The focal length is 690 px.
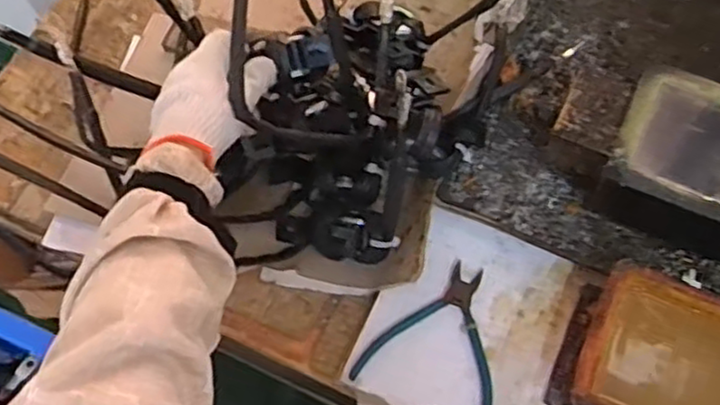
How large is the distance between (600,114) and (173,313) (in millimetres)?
424

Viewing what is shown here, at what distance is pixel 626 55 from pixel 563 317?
12.48 inches

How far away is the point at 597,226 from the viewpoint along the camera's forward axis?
65.6 cm

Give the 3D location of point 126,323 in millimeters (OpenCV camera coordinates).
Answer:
(-117, 62, 369)

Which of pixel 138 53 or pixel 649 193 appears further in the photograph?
pixel 138 53

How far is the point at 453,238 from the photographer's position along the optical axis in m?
0.664

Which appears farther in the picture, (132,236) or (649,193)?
(649,193)

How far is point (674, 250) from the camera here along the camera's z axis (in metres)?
0.639

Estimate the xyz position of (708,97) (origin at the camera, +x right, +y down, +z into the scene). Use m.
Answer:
(0.328, -0.099, 0.615)

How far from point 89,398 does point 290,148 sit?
348mm

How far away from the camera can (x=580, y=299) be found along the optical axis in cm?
62.5

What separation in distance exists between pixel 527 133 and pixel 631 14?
198mm

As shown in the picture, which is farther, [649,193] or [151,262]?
[649,193]

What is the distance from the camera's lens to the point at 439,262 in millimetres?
650

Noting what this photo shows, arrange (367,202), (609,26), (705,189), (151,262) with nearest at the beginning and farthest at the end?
(151,262)
(705,189)
(367,202)
(609,26)

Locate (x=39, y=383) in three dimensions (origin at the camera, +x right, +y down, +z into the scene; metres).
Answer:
(-0.145, 0.083, 0.337)

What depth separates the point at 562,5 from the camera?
77.9 centimetres

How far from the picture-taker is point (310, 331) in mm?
665

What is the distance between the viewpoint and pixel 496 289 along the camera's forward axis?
2.096 feet

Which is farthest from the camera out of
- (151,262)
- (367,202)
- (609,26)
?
(609,26)

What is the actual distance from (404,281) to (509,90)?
220 mm

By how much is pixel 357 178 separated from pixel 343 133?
65mm

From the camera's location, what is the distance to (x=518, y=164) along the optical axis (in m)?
0.697
